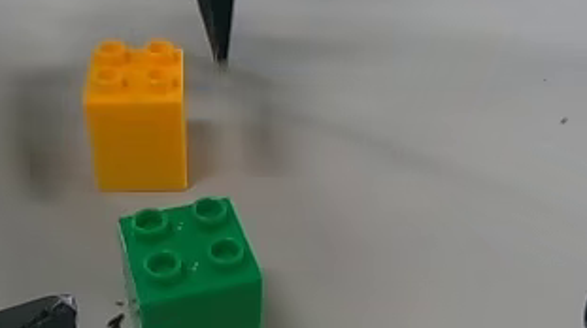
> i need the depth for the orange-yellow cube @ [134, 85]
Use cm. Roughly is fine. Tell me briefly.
From the viewpoint of this photo, the orange-yellow cube @ [134, 85] is 23 cm away.
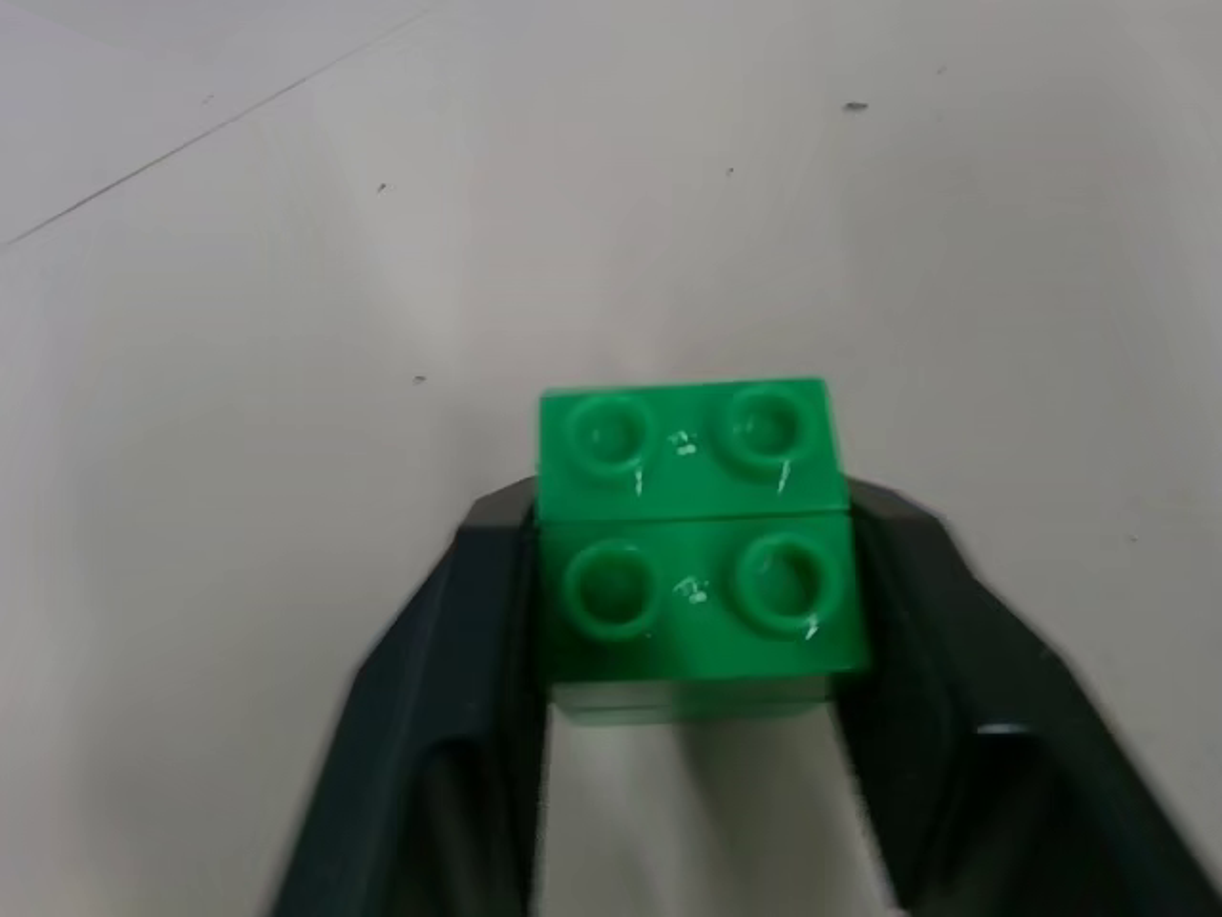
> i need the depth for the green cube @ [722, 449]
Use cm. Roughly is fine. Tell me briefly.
From the viewpoint of this photo, the green cube @ [722, 449] is 8 cm away.
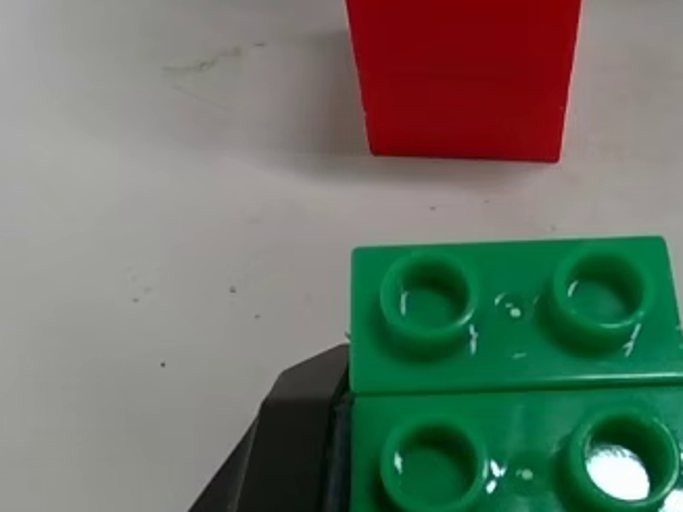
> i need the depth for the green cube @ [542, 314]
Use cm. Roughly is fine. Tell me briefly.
From the viewpoint of this photo, the green cube @ [542, 314] is 8 cm away.
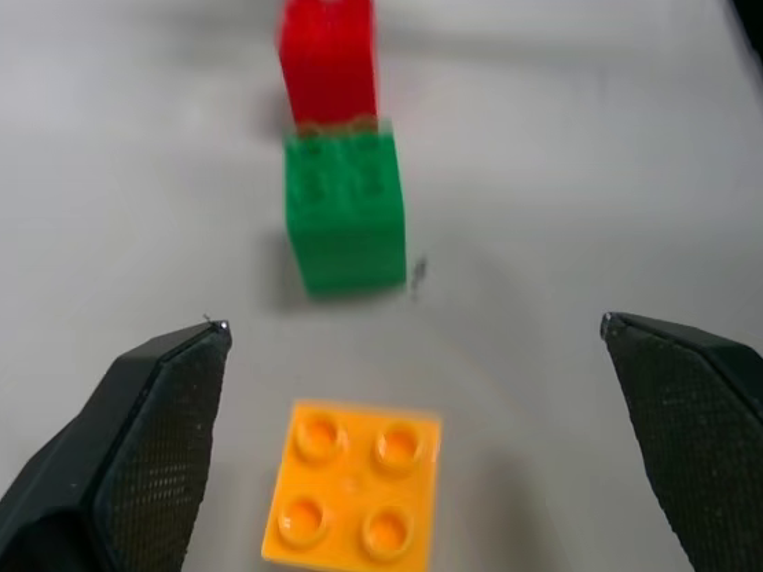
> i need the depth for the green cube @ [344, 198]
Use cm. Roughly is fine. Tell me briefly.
From the viewpoint of this photo, the green cube @ [344, 198] is 14 cm away.
